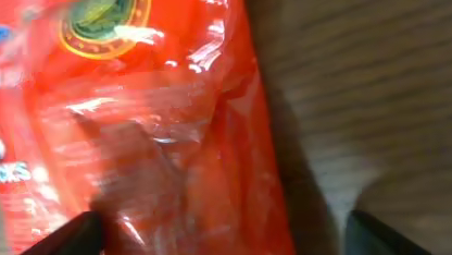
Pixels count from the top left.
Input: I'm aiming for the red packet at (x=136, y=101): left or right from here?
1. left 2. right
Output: 1
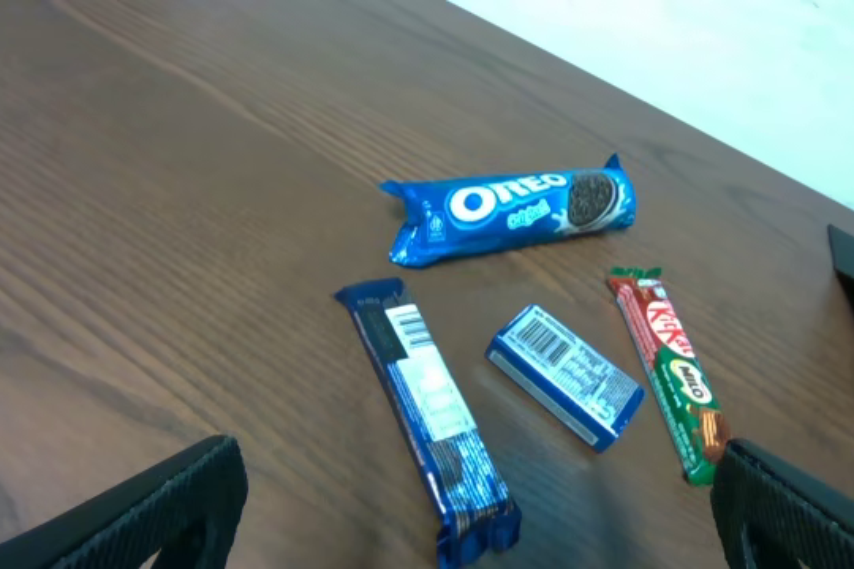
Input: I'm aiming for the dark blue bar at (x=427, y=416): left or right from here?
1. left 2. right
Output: 1
